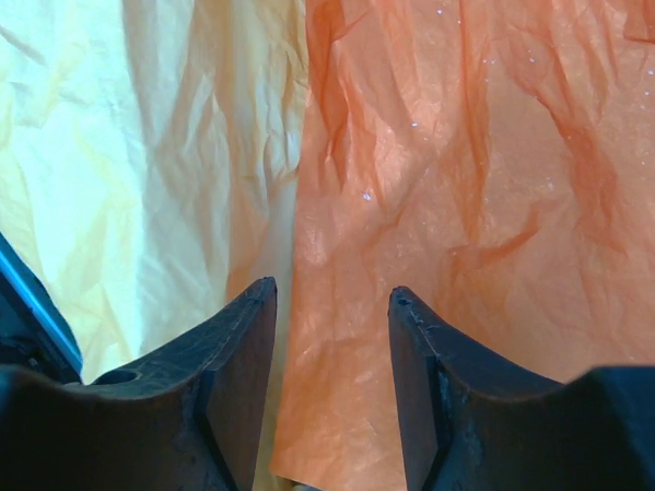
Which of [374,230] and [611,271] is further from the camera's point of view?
[374,230]

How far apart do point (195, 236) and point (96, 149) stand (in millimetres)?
42

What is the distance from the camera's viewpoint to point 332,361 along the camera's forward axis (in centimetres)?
19.8

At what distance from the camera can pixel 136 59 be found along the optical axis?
0.148m

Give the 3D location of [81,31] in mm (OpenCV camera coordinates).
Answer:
(-78, -68, 150)

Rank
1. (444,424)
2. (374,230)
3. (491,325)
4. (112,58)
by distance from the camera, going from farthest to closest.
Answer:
1. (374,230)
2. (491,325)
3. (112,58)
4. (444,424)

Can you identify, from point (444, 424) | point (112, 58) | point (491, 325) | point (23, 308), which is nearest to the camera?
point (444, 424)

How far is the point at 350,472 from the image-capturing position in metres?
0.185

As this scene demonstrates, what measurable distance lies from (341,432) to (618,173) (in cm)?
14.1

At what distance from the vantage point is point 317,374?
20.0 centimetres

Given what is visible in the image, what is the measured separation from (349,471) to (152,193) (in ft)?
0.420

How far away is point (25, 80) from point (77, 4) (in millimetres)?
33

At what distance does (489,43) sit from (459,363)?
0.481 ft

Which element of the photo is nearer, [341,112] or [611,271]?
[611,271]

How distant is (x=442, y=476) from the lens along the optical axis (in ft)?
0.222

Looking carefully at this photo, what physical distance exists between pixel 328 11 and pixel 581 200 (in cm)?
12.6

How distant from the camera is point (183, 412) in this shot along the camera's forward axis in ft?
0.204

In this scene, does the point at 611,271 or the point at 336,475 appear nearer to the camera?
the point at 611,271

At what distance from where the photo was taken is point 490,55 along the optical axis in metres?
0.182

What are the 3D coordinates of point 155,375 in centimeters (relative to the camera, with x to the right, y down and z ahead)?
(-2.8, 2.1, 7.7)

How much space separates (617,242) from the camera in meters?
0.157

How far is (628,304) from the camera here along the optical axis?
0.156 m

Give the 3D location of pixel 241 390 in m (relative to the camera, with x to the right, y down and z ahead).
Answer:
(-0.017, 0.029, 0.094)
